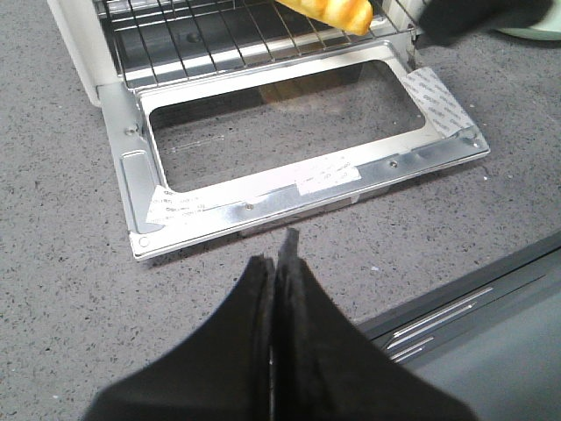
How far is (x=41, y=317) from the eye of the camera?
0.958ft

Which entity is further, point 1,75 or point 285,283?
point 1,75

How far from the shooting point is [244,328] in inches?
3.13

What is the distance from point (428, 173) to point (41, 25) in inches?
16.81

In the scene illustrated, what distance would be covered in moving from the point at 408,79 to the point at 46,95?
0.34 m

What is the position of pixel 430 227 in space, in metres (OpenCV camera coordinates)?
(0.119, 0.029, 0.343)

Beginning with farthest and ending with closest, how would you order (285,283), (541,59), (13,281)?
(541,59) > (13,281) > (285,283)

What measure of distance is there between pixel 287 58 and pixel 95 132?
0.602ft

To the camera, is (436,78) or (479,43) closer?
(436,78)

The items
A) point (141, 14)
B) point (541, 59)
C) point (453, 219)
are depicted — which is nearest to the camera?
point (453, 219)

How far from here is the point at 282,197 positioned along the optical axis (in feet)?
1.03

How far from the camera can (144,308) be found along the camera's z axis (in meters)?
0.30

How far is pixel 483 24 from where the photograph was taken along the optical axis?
0.726ft

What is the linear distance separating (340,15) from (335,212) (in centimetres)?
15.7

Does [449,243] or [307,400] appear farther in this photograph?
[449,243]

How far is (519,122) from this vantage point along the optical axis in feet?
1.35

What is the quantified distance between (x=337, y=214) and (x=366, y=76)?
159mm

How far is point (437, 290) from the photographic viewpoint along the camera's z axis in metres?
0.32

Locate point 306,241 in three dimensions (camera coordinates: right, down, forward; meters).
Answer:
(0.020, 0.039, 0.333)

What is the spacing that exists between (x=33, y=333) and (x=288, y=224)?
0.625ft

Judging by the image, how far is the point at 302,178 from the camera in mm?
322

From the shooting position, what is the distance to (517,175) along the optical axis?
37.6cm

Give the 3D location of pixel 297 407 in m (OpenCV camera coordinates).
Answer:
(0.003, 0.035, 0.070)
